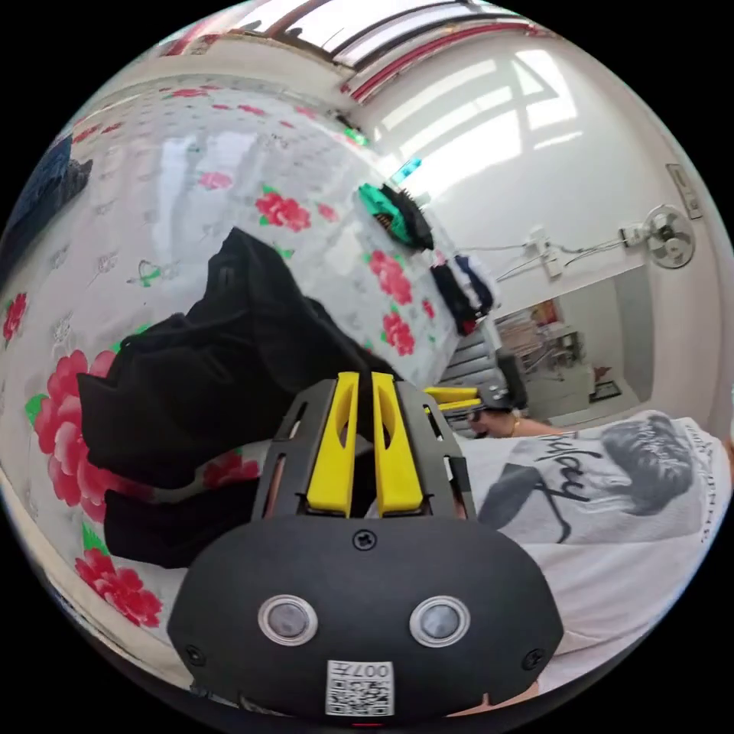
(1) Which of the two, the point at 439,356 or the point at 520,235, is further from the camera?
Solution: the point at 520,235
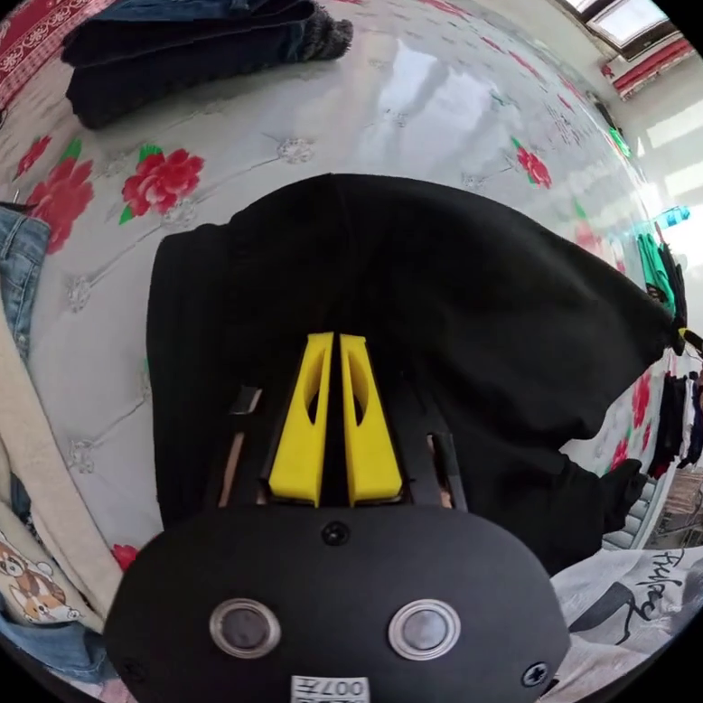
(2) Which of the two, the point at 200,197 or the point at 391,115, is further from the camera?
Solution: the point at 391,115
